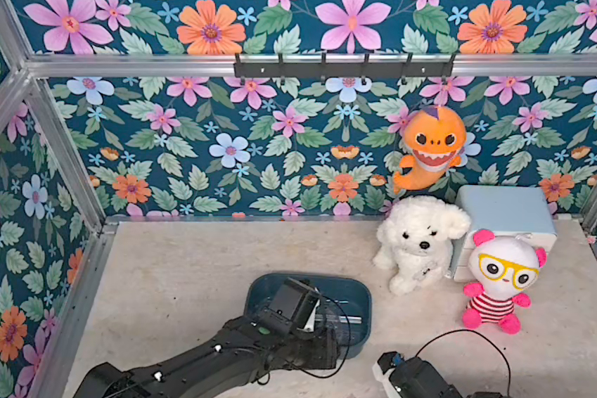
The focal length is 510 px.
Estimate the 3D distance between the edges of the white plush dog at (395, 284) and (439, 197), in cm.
21.0
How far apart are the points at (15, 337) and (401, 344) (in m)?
0.740
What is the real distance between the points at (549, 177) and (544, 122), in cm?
15.7
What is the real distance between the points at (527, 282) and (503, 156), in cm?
32.5
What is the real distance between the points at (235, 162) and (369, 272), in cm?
38.5
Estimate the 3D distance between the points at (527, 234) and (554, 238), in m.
0.058
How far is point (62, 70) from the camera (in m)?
0.941
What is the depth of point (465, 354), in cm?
100.6
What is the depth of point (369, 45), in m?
0.939
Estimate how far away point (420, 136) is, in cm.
99.2
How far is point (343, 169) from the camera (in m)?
1.164
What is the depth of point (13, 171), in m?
0.964
